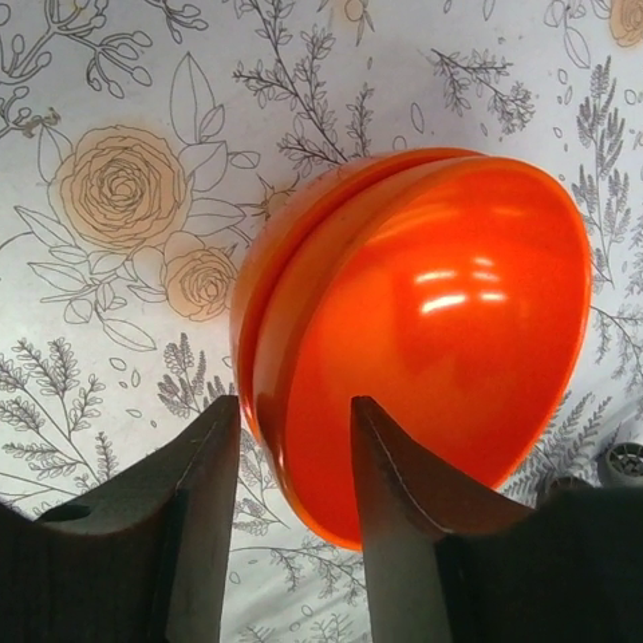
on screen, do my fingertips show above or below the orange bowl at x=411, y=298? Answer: The fingertips appear below the orange bowl at x=411, y=298 in the camera image.
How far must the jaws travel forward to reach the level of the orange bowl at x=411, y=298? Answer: Around 5.3 centimetres to go.
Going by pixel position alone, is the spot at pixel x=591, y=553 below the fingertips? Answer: Yes.
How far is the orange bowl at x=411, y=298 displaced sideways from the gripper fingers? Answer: Best guess: 3.8 centimetres to the right.
